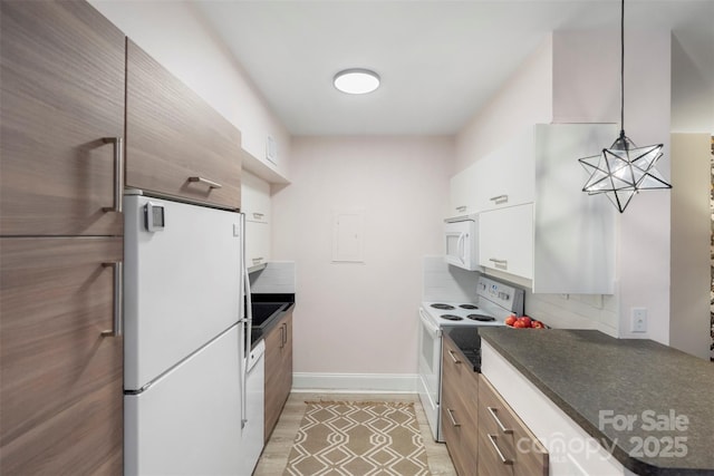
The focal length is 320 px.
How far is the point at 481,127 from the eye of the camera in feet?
8.28

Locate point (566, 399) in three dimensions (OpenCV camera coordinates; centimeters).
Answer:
(61, 48, 95)

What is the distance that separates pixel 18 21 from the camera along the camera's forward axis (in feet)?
1.96

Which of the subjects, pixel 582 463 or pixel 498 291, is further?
pixel 498 291

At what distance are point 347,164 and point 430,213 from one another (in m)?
0.97

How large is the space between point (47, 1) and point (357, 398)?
3.22 metres

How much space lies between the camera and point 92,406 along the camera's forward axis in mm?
788

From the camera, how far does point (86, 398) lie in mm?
771

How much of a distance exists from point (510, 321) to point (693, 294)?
157cm

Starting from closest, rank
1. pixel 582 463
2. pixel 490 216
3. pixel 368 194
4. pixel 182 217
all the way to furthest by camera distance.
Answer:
pixel 582 463, pixel 182 217, pixel 490 216, pixel 368 194

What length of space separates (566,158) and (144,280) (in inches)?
69.9

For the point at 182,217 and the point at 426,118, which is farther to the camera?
the point at 426,118

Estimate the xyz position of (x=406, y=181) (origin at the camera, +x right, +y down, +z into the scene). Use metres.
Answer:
(0.50, -0.57, 3.26)

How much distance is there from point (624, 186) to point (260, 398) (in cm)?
227

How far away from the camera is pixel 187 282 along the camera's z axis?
115 centimetres

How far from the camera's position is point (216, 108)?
159 cm

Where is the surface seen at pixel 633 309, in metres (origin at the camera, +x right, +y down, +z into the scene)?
(1.32, 0.34, 1.54)

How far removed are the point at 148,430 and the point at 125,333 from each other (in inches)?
12.1

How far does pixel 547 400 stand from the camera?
1048 mm

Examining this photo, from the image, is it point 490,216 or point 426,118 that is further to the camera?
point 426,118

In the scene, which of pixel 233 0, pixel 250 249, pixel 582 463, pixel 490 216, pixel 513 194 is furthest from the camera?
pixel 250 249

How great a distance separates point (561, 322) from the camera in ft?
6.17

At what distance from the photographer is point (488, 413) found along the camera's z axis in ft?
4.88
